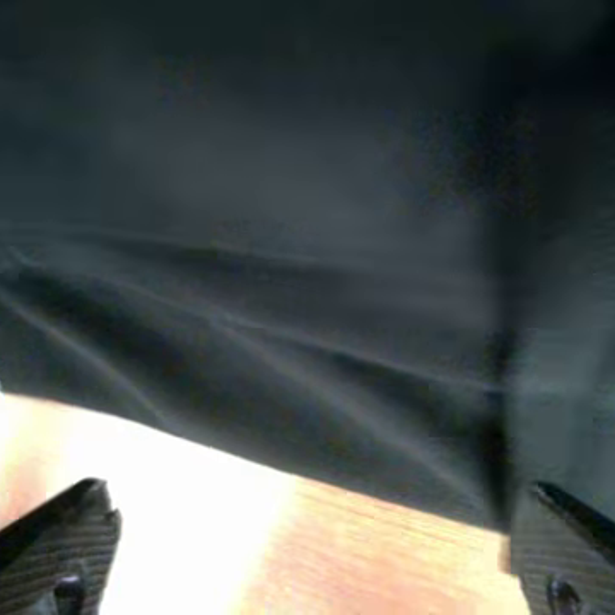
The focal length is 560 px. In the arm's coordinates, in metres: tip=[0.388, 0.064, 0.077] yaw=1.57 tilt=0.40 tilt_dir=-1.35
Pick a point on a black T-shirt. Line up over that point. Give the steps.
Black T-shirt: pixel (431, 246)
Going straight down, the gripper lands at: (416, 310)
Offset right in the image ~ 0.003 m
Offset up in the image ~ 0.020 m
Image right, in the arm's axes = (cos(yaw), sin(yaw)) = (cos(1.57), sin(1.57)) = (0.001, 1.000)
Image up, in the arm's axes = (-sin(yaw), cos(yaw)) = (-1.000, 0.001)
Move = offset right * image right + offset up * image up = 0.003 * (0.001, 1.000) + 0.020 * (-1.000, 0.001) = (-0.020, 0.003) m
Goal = tip + move = (0.388, 0.064) + (-0.020, 0.003) = (0.368, 0.067) m
Length of the move = sqrt((-0.020)**2 + 0.003**2) = 0.02022 m
Lined up already (within 0.02 m)? 0.02022 >= 0.02, so no
